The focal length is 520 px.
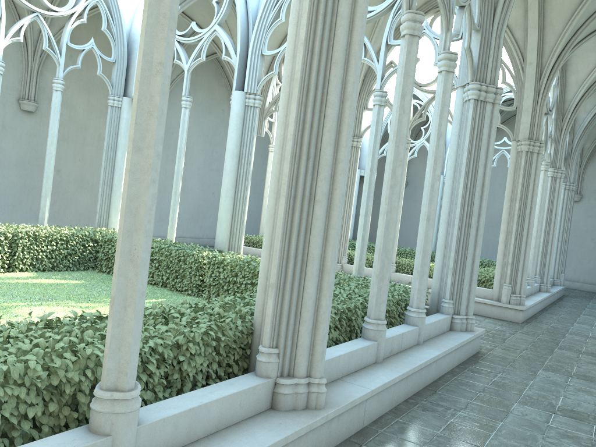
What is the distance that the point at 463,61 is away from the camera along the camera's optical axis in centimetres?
796

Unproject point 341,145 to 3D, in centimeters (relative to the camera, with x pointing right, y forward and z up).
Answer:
(33, 391, 59)

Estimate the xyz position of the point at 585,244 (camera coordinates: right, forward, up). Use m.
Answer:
(12.35, 22.15, -0.91)

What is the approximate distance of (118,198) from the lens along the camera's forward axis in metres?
12.3

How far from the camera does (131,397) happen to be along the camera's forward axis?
2669 mm

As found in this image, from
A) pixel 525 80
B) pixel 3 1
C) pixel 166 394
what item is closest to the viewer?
pixel 166 394

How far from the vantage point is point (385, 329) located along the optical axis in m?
5.46

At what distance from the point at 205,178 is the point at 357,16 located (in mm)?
17799

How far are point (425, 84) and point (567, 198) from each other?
8.66m

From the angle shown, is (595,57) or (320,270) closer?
(320,270)

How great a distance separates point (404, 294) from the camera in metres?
7.14

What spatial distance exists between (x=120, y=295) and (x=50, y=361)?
58 centimetres

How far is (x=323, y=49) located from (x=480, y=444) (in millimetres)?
3598

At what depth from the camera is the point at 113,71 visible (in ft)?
40.2

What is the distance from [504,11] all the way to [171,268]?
7098 millimetres

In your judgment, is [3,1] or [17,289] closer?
[17,289]

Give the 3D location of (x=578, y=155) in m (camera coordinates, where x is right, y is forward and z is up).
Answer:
(10.12, 18.63, 2.45)

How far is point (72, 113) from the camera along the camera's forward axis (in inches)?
627

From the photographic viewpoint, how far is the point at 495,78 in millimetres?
7823

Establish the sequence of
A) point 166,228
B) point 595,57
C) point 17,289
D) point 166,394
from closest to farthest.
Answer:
point 166,394 < point 17,289 < point 595,57 < point 166,228

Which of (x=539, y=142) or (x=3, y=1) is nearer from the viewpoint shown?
(x=3, y=1)

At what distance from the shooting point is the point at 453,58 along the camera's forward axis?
6.46 metres

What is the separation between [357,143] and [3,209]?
10087 mm
